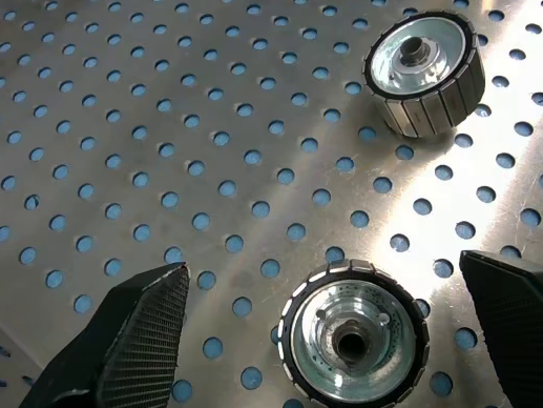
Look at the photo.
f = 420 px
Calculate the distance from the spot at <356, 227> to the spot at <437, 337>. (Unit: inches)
1.6
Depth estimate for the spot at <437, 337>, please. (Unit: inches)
4.6
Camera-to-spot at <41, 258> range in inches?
6.0
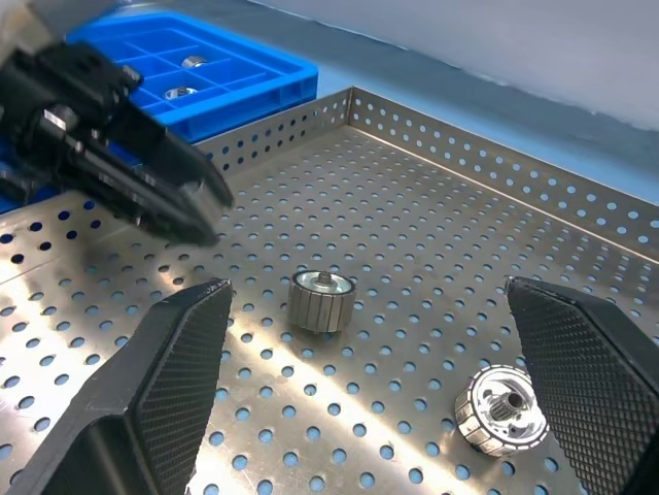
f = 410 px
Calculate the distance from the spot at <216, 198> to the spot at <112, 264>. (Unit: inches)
3.2
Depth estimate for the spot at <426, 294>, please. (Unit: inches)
10.7
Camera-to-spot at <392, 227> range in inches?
12.8
